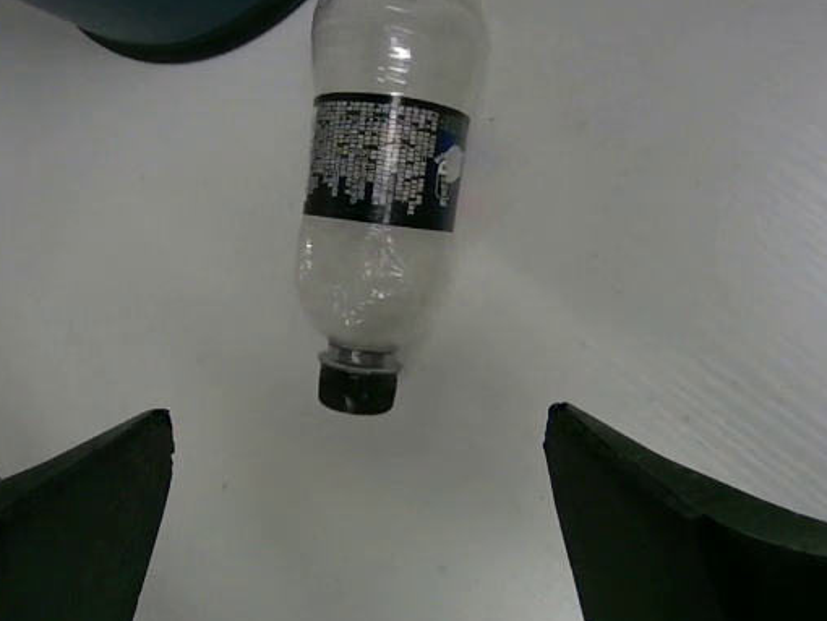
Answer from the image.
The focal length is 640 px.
**Question:** How much approach distance remains between the fingertips and the small bottle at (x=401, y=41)?
**Answer:** 123 millimetres

**Question:** What left-right shift would put the TCP in line with the small bottle?
**Answer:** right by 12 millimetres

